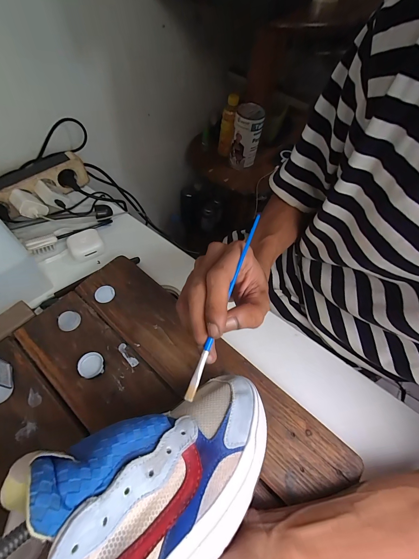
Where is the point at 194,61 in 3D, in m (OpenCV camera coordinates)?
(-0.044, -0.636, 0.767)

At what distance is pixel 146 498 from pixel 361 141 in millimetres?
336

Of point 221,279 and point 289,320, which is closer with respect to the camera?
point 221,279

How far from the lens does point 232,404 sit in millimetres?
236

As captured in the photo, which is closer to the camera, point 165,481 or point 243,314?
point 165,481

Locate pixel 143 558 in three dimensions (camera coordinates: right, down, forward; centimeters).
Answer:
(-3.8, 16.1, 15.2)

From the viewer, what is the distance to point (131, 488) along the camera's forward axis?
16.0cm

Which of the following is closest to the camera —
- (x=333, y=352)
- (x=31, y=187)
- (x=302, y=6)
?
(x=333, y=352)

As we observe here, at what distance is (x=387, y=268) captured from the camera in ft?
0.875

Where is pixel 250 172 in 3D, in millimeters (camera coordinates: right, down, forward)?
(138, -359, 885)

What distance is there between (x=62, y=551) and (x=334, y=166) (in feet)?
1.294

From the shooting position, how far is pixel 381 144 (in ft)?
0.773

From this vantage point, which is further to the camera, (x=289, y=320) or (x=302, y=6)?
(x=302, y=6)

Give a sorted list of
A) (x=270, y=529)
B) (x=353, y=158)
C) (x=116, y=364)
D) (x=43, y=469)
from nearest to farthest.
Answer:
(x=43, y=469) < (x=270, y=529) < (x=353, y=158) < (x=116, y=364)

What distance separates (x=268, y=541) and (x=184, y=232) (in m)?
1.023

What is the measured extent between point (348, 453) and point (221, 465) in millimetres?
179

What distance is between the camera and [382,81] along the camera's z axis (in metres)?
0.218

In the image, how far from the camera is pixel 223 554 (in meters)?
0.183

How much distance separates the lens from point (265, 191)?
33.85 inches

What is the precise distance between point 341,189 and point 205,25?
687 mm

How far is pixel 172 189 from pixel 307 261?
773 mm

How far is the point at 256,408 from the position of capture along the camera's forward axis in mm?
247

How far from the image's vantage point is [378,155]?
241 mm
